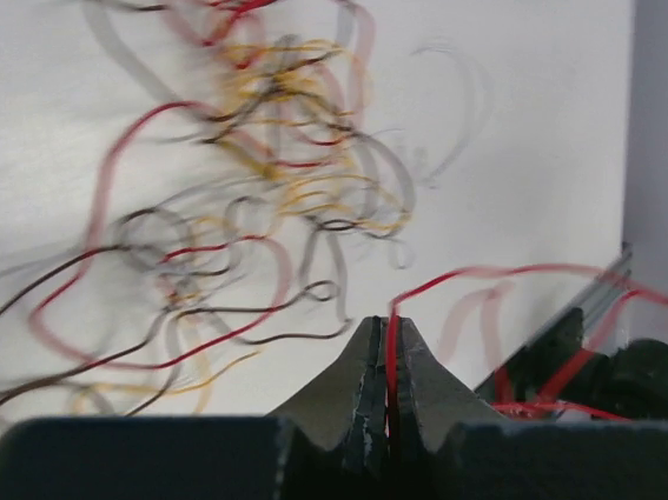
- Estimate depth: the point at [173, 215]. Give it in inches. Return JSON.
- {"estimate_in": 9.5}
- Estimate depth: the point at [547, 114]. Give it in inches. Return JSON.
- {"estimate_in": 18.4}
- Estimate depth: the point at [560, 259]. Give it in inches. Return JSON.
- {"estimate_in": 21.3}
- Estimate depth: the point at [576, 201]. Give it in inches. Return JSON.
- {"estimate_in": 21.5}
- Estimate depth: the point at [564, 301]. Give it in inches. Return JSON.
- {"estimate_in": 22.5}
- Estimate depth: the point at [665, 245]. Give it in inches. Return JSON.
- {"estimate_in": 27.0}
